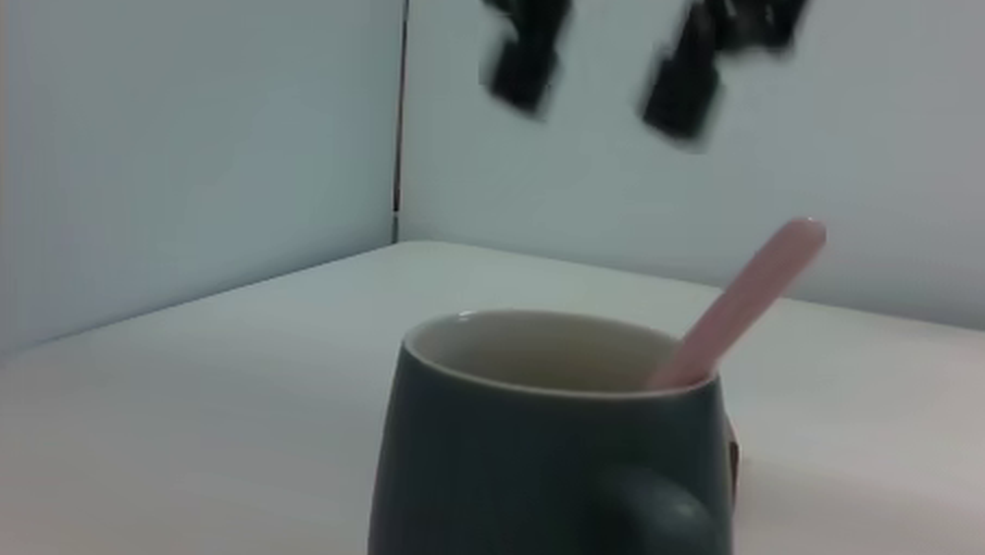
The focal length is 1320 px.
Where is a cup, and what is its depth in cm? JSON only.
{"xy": [553, 499], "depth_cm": 28.6}
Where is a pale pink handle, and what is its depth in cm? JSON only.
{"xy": [714, 342], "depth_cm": 31.6}
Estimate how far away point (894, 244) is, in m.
0.794
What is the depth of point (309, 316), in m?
0.723
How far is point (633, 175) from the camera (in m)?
0.874
